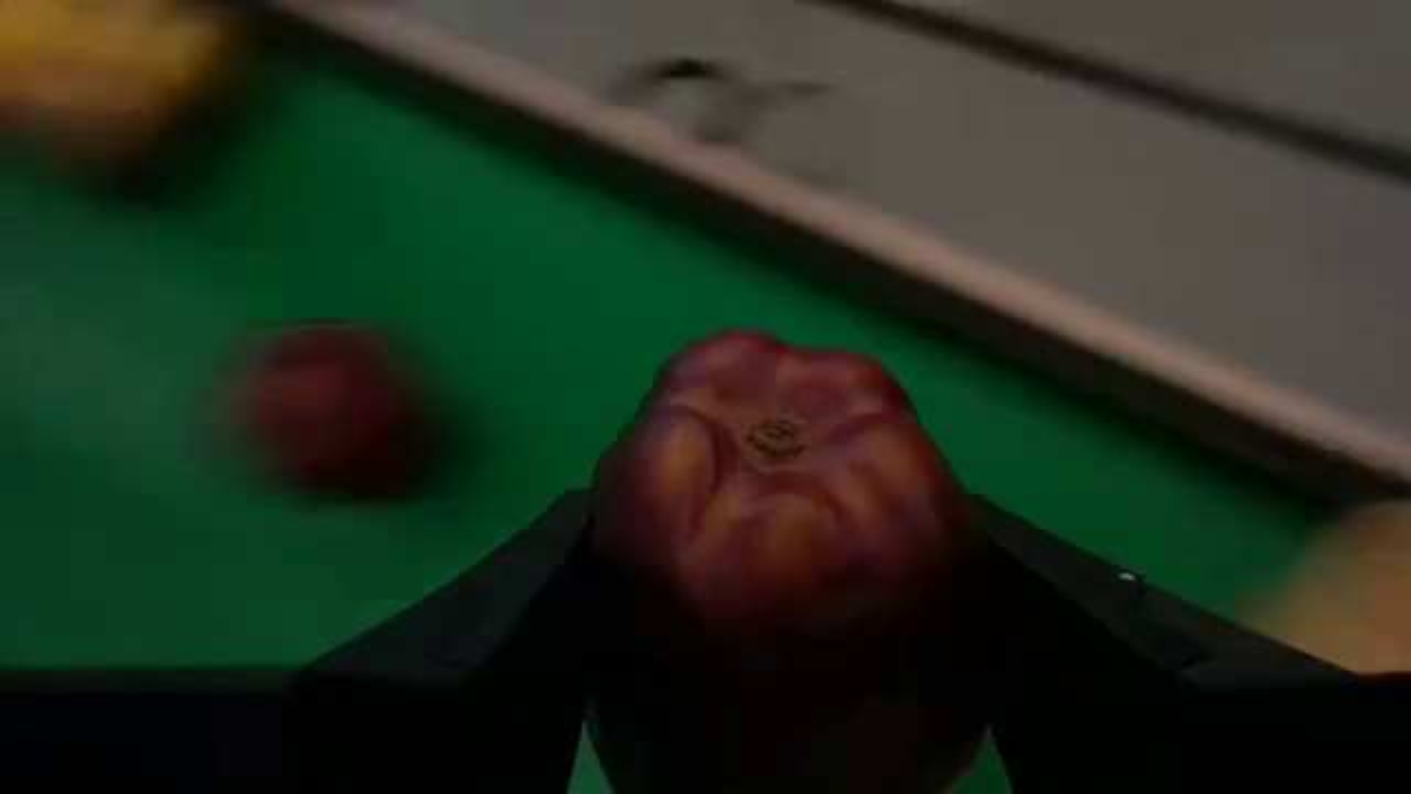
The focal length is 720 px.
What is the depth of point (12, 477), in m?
0.348
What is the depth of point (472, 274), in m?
0.350
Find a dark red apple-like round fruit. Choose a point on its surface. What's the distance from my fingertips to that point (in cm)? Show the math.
Where the fingertips would meet: at (781, 523), depth: about 10.9 cm
Dark red apple-like round fruit: at (331, 409), depth: about 24.0 cm
Forward = object depth - fingertip depth = 24.0 - 10.9 = 13.1 cm
Right of the fingertips: about -13.9 cm
Down from the fingertips: about -1.6 cm
Distance = sqrt(forward^2 + right^2 + down^2) = sqrt(13.1^2 + (-13.9)^2 + (-1.6)^2) = 19.2 cm
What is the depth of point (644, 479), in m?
0.083
